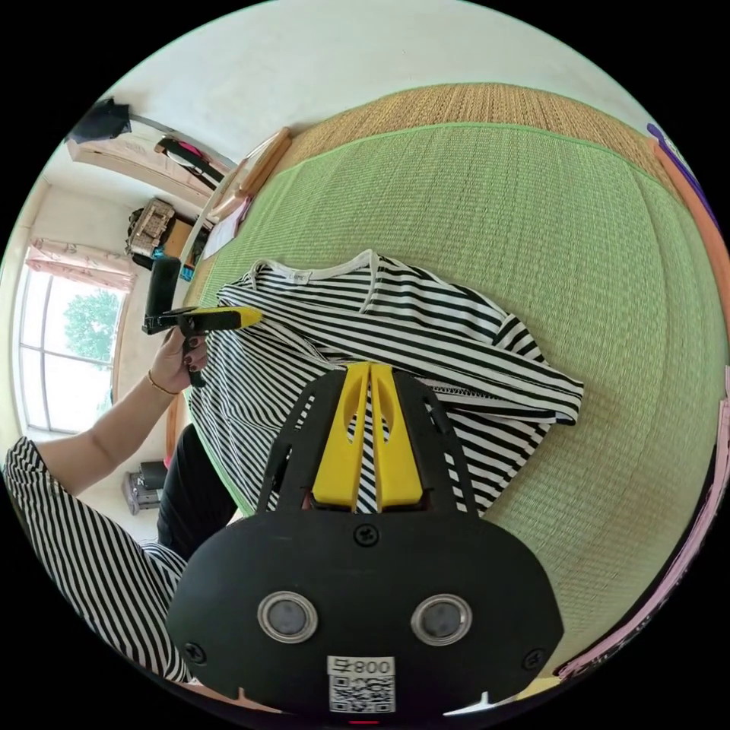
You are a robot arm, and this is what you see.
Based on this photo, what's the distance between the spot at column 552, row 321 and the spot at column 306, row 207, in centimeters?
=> 47.9 cm
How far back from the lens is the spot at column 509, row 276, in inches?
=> 7.0 in
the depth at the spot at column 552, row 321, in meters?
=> 0.155 m
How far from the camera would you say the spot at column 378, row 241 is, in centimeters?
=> 26.2 cm
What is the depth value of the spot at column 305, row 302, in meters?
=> 0.310 m
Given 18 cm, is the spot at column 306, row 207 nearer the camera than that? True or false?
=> False
